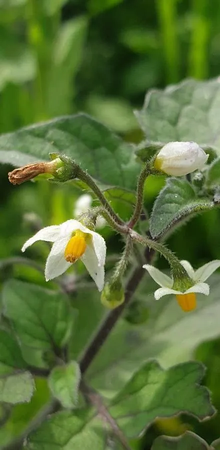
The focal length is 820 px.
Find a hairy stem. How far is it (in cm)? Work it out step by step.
Position in the image: (112, 317)
Edges: (81, 372), (152, 252)
Size in pixels = sqrt((152 - 81)**2 + (372 - 252)**2) = 139 px
Physical size ~ 2.0 cm
Depth = focal length * physical size / size in pixels = 820 * 2.0 / 139 = 11.8 cm
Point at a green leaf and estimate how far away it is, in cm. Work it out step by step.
Position in the image: (160, 396)
Edges: (109, 411), (205, 387)
Size in pixels = sqrt((205 - 109)**2 + (411 - 387)**2) = 99 px
Physical size ~ 1.3 cm
Depth = focal length * physical size / size in pixels = 820 * 1.3 / 99 = 10.8 cm
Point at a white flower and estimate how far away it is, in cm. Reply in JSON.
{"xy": [72, 250], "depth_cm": 9.5}
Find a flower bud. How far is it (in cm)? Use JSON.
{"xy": [180, 158], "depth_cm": 9.6}
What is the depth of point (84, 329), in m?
0.145
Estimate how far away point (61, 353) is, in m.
0.120
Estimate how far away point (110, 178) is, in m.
0.115
